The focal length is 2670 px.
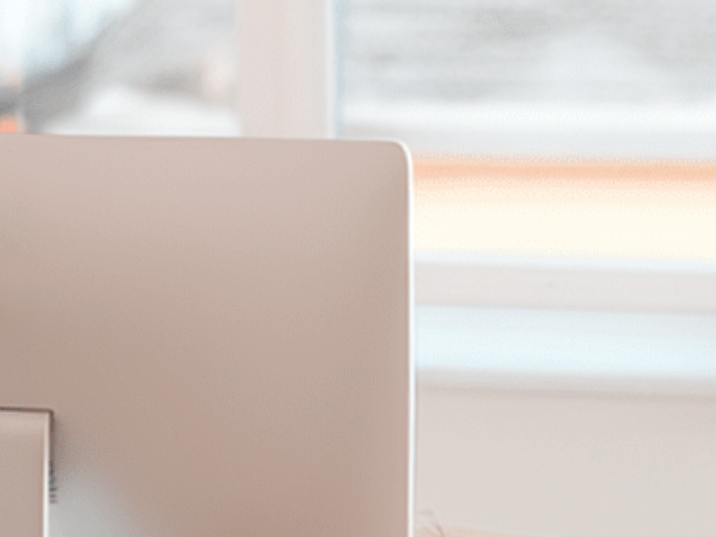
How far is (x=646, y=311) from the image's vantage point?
12.9 feet

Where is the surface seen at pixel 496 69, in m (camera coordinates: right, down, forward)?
(0.19, -0.28, 3.93)

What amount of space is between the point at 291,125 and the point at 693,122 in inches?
21.9

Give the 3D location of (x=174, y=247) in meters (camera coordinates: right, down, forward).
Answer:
(-0.11, -0.01, 1.70)

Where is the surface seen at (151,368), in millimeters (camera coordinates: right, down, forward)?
(-130, 63, 1712)

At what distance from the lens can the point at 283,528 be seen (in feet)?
5.65

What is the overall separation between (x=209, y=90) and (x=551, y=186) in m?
0.51

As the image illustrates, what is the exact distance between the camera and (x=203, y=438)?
1.72 metres

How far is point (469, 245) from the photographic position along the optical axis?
3996 mm

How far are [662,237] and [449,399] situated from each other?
0.38m

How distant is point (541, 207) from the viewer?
3951 mm

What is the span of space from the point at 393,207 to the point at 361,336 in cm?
8

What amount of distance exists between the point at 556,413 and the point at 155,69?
79 centimetres

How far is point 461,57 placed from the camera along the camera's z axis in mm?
3941

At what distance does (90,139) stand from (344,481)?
0.27 m

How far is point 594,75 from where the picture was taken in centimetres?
389

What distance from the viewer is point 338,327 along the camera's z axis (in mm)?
1696

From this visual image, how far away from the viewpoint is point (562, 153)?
3923mm
